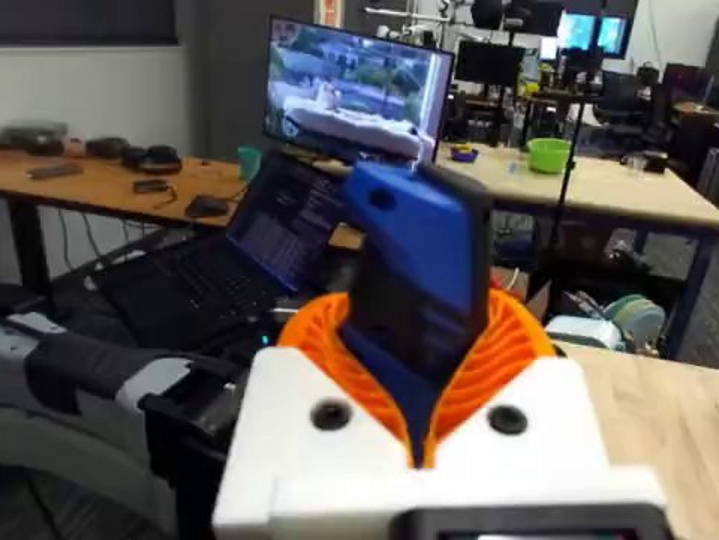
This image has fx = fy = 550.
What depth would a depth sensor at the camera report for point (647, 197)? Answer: Point (647, 197) sits about 2.34 meters away.
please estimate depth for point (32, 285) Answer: It's 2.45 meters away.
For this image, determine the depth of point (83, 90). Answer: Its depth is about 2.67 meters.
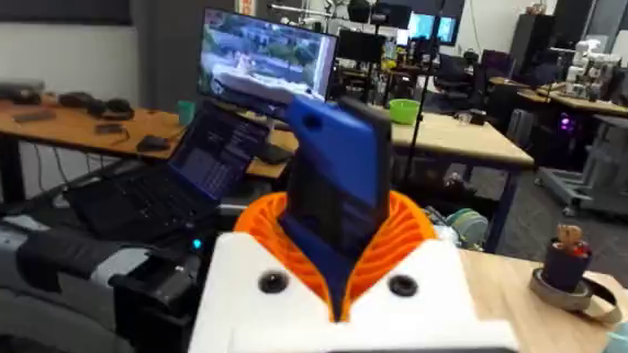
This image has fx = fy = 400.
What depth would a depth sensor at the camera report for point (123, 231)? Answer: Point (123, 231) sits about 0.83 meters away.
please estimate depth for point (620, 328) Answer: It's 0.60 meters away.
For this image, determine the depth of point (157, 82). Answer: Its depth is about 3.41 meters.
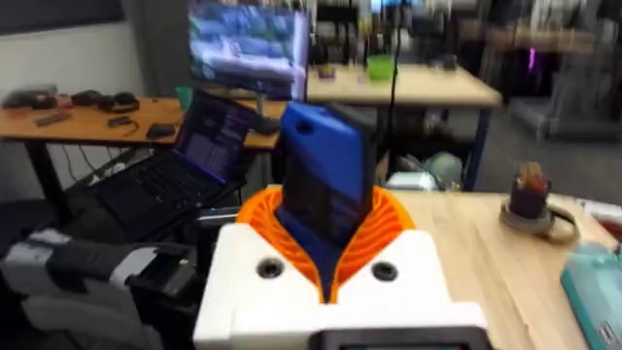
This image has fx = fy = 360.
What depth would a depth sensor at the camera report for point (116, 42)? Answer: Point (116, 42) sits about 2.97 meters away.
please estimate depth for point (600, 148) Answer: It's 3.43 meters away.
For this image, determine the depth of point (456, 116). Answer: Its depth is about 4.16 meters.
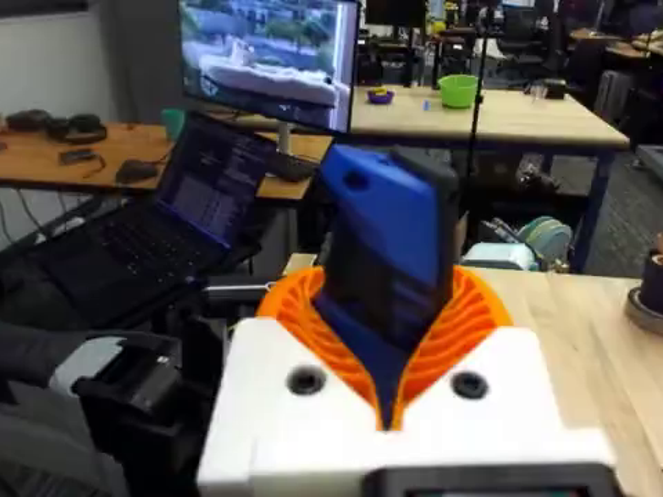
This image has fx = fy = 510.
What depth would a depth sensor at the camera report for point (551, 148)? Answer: Point (551, 148) sits about 2.19 meters away.
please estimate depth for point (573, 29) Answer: It's 5.72 meters away.
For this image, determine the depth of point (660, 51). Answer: Its depth is about 4.36 meters.
